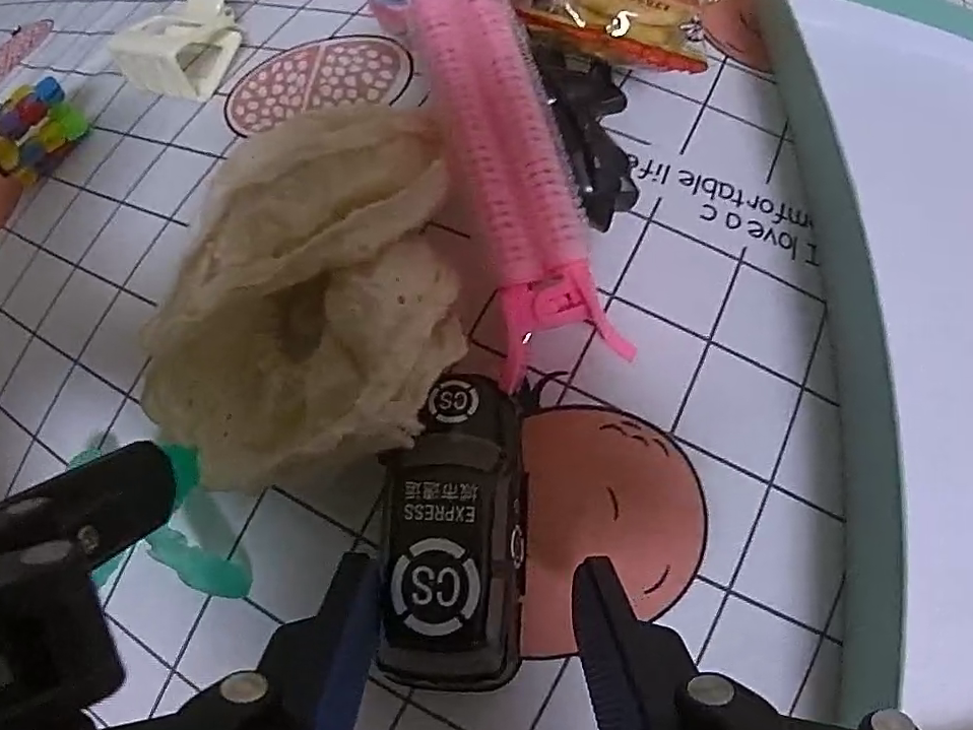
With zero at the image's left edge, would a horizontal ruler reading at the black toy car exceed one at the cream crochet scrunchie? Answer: yes
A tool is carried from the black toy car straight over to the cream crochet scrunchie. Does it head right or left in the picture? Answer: left
